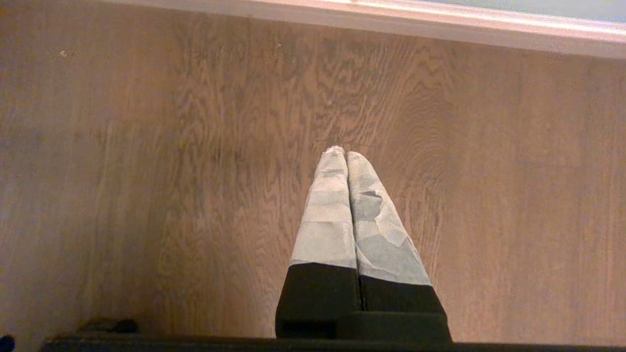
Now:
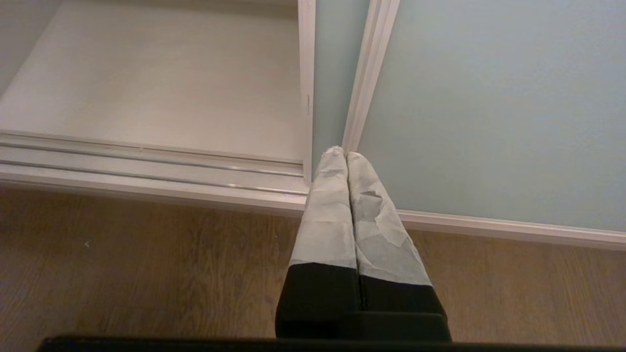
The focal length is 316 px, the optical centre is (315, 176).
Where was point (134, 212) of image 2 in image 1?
[109, 17]
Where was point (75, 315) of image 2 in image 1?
[70, 129]
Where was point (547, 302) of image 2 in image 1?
[578, 122]
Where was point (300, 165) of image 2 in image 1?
out of view
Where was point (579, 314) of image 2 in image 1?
[609, 134]
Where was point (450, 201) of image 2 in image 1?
out of view
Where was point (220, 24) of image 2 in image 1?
out of view
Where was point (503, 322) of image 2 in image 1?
[524, 141]
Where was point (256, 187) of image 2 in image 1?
out of view
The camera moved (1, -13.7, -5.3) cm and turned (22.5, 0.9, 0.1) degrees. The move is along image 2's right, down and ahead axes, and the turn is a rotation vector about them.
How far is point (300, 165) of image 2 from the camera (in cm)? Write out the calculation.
Match in image 1: out of view, so can't triangulate
Estimated depth: about 70.2 cm
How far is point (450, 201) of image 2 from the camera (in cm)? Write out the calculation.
Match in image 1: out of view, so can't triangulate
Estimated depth: about 58.7 cm
